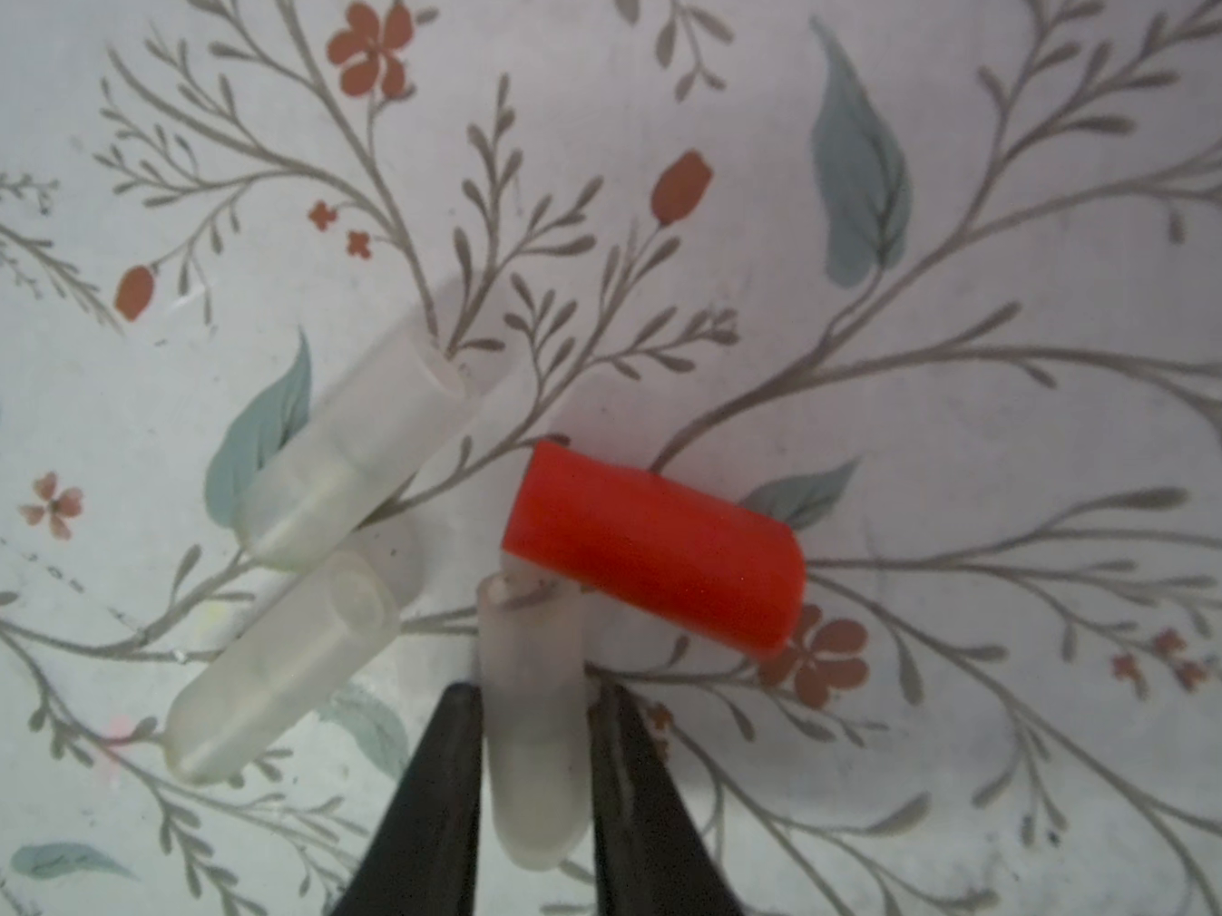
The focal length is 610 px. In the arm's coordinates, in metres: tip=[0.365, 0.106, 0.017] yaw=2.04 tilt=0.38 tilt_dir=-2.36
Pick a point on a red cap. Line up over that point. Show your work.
Red cap: pixel (652, 550)
Where the gripper would land: (529, 719)
Gap right in the picture: about 0.018 m
Gap up in the picture: about 0.030 m
Picture right, in the arm's axes = (cos(yaw), sin(yaw)) = (cos(2.04), sin(2.04)) = (-0.452, 0.892)
Picture up, in the arm's axes = (-sin(yaw), cos(yaw)) = (-0.892, -0.452)
Move = gap right * picture right + gap up * picture up = 0.018 * (-0.452, 0.892) + 0.030 * (-0.892, -0.452) = (-0.035, 0.002) m
Target = tip + move = (0.365, 0.106) + (-0.035, 0.002) = (0.330, 0.108) m
Length of the move = sqrt((-0.035)^2 + 0.002^2) = 0.035 m
Already lined up (within 0.02 m)? 0.035 >= 0.02, so no
